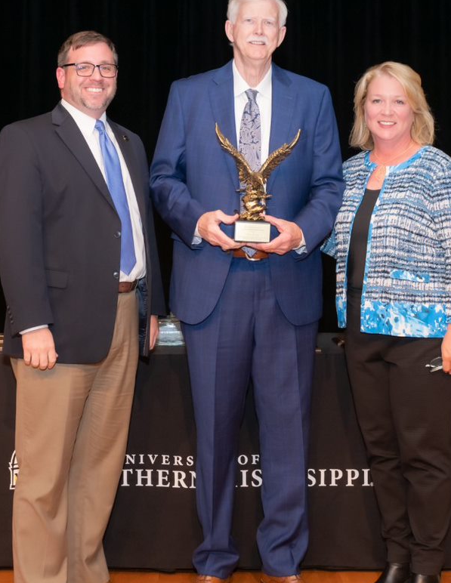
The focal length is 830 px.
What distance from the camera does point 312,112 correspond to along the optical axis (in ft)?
8.78

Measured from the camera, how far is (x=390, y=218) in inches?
101

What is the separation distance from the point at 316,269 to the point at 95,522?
110cm

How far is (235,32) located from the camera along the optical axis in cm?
261

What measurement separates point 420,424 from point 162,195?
109cm

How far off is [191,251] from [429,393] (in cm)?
87

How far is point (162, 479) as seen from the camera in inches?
117

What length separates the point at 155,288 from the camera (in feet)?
9.15

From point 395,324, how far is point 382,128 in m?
0.63

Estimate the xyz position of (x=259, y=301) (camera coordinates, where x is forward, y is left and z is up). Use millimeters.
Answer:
(2605, -107, -32)

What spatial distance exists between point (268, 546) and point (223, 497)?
0.23m

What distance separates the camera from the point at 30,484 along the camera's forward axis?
2.53m

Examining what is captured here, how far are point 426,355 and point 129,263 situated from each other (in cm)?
97

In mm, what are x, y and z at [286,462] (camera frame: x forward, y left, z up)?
(2703, -200, -558)

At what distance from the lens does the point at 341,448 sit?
2956 mm

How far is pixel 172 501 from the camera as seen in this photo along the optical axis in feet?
9.77

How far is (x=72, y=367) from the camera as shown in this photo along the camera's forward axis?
250cm

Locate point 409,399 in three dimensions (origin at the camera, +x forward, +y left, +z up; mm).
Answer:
(2601, -579, -338)
